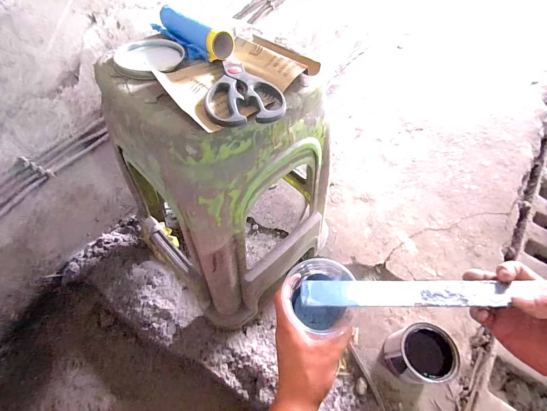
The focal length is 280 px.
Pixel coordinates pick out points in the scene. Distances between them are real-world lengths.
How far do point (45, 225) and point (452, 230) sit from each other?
107.2cm

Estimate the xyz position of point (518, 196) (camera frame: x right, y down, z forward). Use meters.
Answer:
(0.780, -0.029, 0.878)

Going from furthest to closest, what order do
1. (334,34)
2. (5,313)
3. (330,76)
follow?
1. (334,34)
2. (330,76)
3. (5,313)

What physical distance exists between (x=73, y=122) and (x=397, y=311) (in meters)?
0.886

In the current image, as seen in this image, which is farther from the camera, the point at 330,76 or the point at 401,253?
the point at 330,76

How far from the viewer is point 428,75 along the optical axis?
1217mm

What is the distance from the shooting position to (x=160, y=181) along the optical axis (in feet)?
1.246

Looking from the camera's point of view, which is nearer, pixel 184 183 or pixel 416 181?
pixel 184 183

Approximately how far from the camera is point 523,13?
158.1cm

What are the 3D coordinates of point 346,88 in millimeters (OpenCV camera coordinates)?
(314, -500, 1179)

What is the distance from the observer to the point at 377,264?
30.25 inches

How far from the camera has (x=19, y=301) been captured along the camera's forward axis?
677 millimetres

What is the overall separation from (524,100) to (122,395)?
166.8cm

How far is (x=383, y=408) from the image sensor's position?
58.7 cm

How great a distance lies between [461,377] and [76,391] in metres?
0.892

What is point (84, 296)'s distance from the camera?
719 millimetres

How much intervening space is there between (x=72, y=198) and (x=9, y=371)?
1.531 feet

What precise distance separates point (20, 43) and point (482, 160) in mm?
1239

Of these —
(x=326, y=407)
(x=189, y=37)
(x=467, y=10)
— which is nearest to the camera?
(x=189, y=37)

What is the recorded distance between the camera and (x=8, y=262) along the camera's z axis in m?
0.611

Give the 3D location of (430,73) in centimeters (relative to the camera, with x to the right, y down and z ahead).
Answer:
(69.2, -58.0, 121.9)

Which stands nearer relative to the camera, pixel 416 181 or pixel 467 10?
pixel 416 181

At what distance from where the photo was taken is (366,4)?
157.0 cm
